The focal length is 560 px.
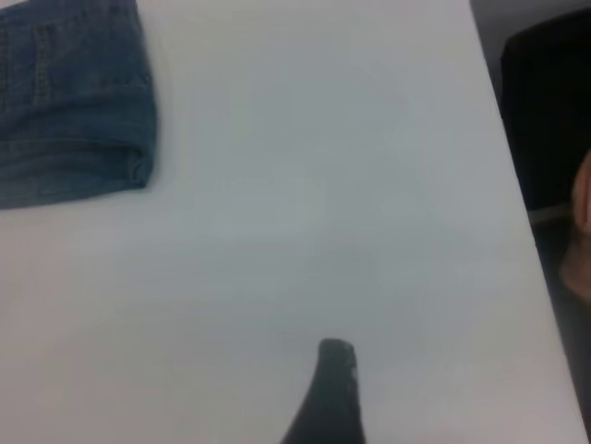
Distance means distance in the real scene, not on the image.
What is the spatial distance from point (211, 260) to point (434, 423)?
0.687 ft

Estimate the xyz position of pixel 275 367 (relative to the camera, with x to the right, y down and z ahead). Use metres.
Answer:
(-0.011, 0.103, 0.412)

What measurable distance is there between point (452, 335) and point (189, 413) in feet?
0.650

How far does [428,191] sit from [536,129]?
8.51 inches

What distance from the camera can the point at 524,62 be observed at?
2.028 feet

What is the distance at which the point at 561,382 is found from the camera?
39.6 centimetres

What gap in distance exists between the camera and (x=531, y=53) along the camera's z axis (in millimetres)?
615

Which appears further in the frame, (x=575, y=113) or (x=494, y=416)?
(x=575, y=113)

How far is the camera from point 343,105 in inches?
21.19

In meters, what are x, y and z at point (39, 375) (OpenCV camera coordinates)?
(-0.185, 0.109, 0.419)

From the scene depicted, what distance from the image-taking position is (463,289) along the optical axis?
1.429ft

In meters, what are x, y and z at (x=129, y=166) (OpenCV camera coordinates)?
(-0.143, -0.054, 0.503)

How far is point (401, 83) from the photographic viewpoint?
1.779ft

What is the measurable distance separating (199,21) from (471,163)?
1.090 feet

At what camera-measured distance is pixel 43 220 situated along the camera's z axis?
49.3 centimetres

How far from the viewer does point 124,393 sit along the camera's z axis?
40.9 cm

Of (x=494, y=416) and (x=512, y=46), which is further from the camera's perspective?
(x=512, y=46)

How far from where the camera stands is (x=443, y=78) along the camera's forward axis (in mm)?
541

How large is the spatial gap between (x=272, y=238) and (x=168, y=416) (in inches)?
6.30

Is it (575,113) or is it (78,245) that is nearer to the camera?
(78,245)

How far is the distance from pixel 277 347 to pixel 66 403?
0.156 metres
